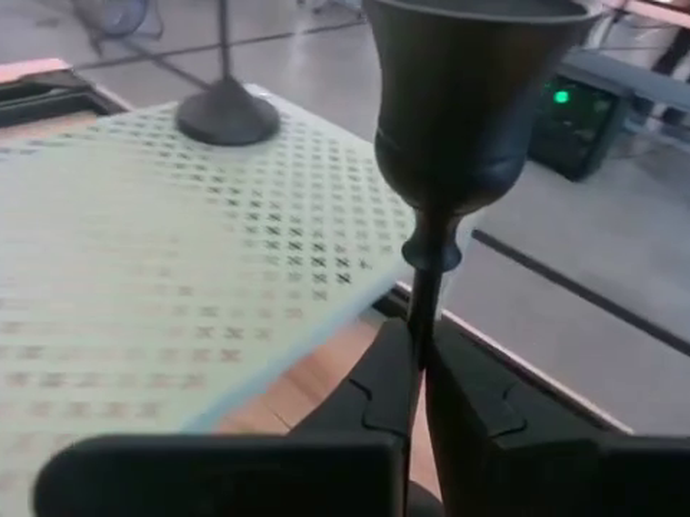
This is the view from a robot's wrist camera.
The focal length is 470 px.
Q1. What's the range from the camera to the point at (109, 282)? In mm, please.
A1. 199 millimetres.

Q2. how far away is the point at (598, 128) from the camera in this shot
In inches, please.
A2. Close to 91.5 inches.

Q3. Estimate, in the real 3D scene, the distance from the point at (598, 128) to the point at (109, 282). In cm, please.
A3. My estimate is 263.1 centimetres.

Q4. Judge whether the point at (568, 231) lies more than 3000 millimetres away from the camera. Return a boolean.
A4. False

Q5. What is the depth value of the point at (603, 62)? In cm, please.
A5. I'd say 246.8 centimetres.

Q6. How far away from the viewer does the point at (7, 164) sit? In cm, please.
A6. Close to 25.5 centimetres.

